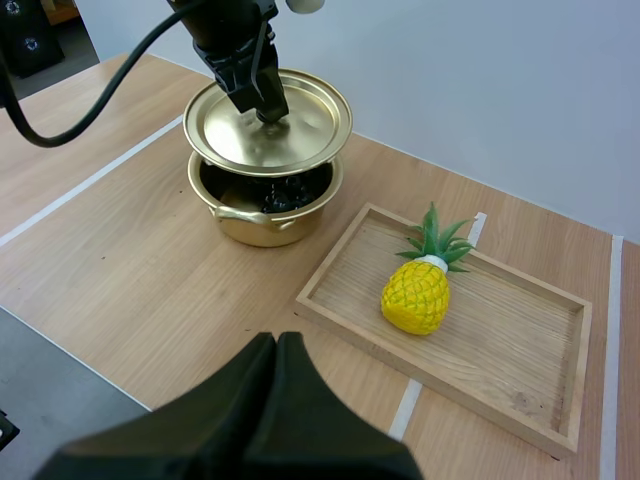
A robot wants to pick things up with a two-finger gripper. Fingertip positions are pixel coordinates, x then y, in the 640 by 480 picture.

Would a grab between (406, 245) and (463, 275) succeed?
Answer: Yes

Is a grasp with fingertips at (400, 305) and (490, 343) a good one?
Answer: No

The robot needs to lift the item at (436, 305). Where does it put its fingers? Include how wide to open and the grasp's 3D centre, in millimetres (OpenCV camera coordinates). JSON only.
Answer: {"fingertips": [[384, 263], [458, 292]], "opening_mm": 76, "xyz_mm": [97, 33, 382]}

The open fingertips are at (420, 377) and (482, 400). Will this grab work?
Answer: No

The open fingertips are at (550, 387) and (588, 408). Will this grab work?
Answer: Yes

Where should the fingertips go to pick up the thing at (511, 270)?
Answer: [[422, 390], [433, 362]]

